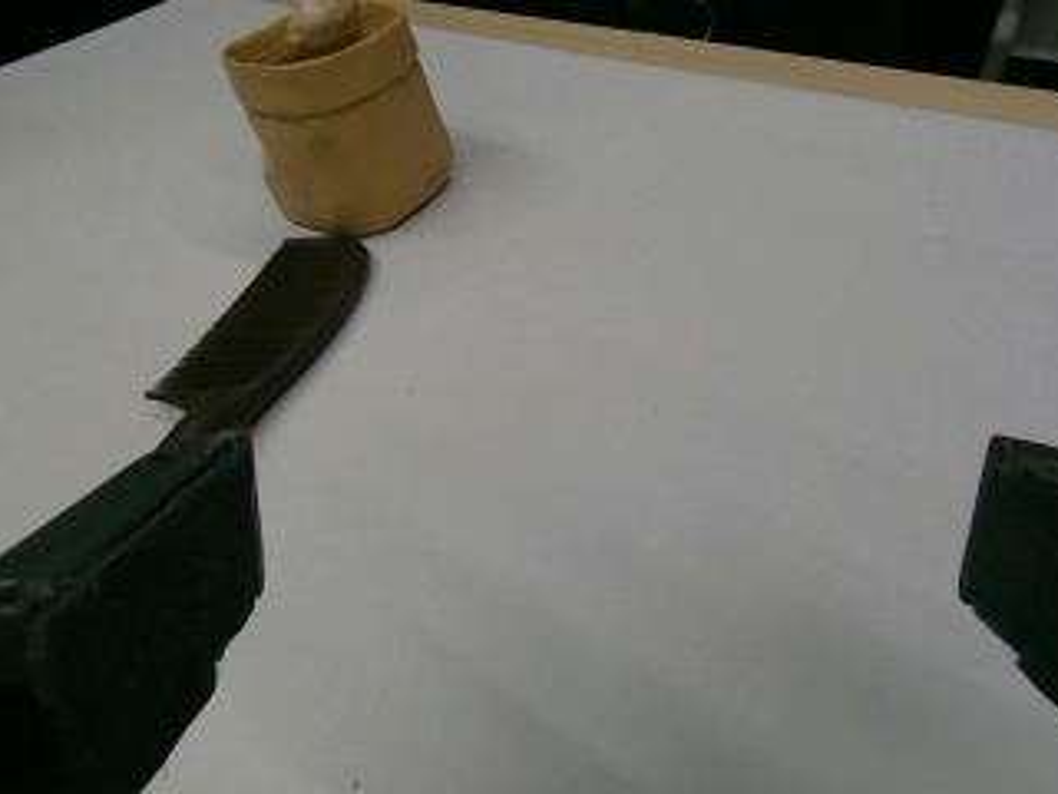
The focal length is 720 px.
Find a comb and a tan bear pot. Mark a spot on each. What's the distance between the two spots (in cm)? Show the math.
Comb: pixel (272, 332), depth ≈ 26.9 cm
Tan bear pot: pixel (342, 107), depth ≈ 27.9 cm
Difference in the image plane ≈ 9.1 cm
Depth difference = 27.9 - 26.9 = 1.0 cm
Distance = √(difference in the image plane² + depth difference²) = √(9.1² + 1.0²) = 9.2 cm
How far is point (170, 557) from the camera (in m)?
0.069
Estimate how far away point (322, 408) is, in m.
0.247
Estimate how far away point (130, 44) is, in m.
0.562
